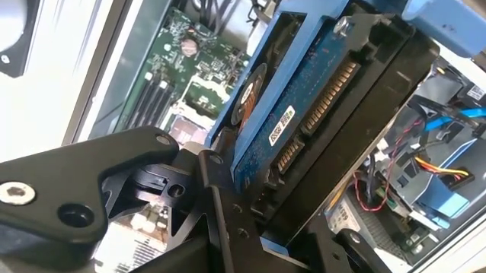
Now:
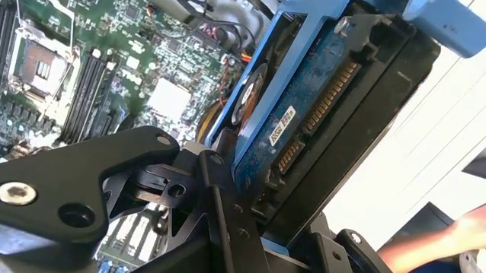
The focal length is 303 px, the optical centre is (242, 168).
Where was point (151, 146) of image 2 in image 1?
on the gripper
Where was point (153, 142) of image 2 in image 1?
on the gripper
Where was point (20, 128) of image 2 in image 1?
hidden
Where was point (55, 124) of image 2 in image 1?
hidden
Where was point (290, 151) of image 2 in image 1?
moved
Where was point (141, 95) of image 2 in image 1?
hidden
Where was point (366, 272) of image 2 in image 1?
on the gripper
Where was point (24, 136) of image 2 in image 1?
hidden
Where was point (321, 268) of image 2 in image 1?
on the gripper
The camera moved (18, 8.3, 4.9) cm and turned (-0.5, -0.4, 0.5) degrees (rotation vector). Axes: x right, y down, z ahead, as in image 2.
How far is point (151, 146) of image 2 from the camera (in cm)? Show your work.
In image 1: it moves with the camera, so can't triangulate
Depth ≈ 10.2 cm
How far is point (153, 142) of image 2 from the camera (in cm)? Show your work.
In image 1: it moves with the camera, so can't triangulate
Depth ≈ 10.4 cm
